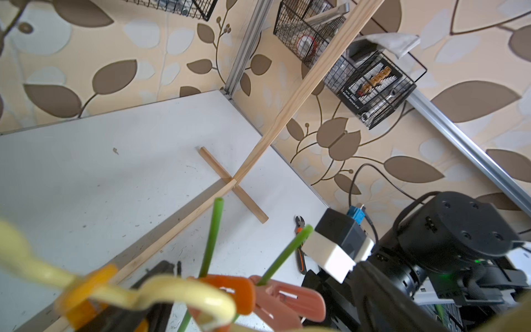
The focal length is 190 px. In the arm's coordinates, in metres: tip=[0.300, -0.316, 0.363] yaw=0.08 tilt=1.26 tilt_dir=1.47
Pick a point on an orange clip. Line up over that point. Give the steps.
Orange clip: at (72, 306)
Spot straight below the gripper: (255, 276)
Offset right in the picture ≈ -0.071 m
Offset up in the picture ≈ -0.017 m
Picture right, in the arm's axes = (cos(yaw), sin(yaw)) = (cos(0.08), sin(0.08)) = (0.997, 0.080)
Picture up, in the arm's axes = (-sin(yaw), cos(yaw)) = (-0.080, 0.997)
Move = offset right * picture right + offset up * picture up = -0.071 * (0.997, 0.080) + (-0.017) * (-0.080, 0.997) = (-0.069, -0.023) m
New position = tip + move = (0.300, -0.316) + (-0.069, -0.023) = (0.231, -0.339) m
Length of the move = sqrt((-0.069)^2 + (-0.023)^2) = 0.073 m
Lined up before moving (within 0.02 m)? 0.073 >= 0.02, so no
